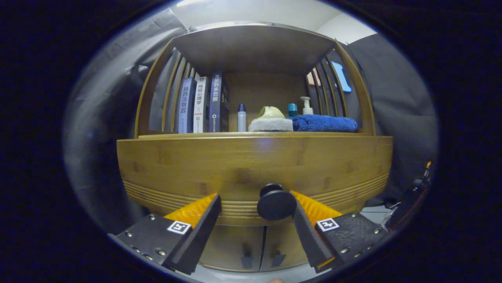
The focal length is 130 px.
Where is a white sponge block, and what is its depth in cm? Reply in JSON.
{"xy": [265, 124], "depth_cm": 20.3}
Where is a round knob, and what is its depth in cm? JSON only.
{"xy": [276, 206], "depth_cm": 11.5}
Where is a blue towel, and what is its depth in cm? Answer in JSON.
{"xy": [307, 123], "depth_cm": 25.4}
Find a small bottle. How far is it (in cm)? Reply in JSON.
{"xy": [241, 113], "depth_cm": 44.6}
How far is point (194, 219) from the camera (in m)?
0.08
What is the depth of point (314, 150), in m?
0.16
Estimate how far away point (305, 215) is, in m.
0.09
